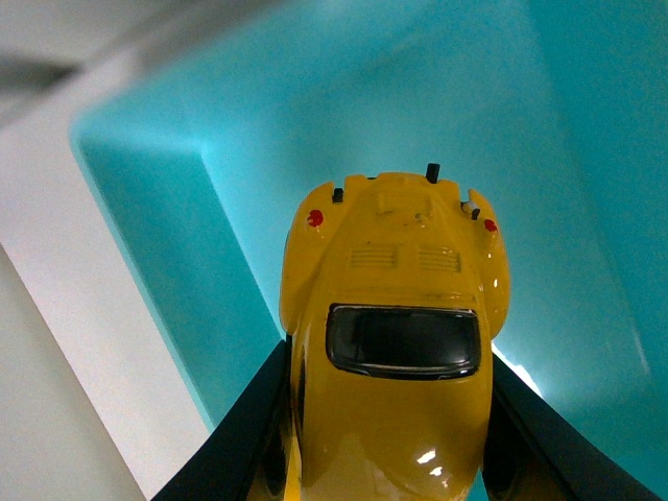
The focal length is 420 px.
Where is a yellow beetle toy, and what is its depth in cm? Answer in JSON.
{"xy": [397, 312], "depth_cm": 6.9}
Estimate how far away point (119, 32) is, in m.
0.252
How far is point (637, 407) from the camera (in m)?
0.265
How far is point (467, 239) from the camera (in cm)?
7.6
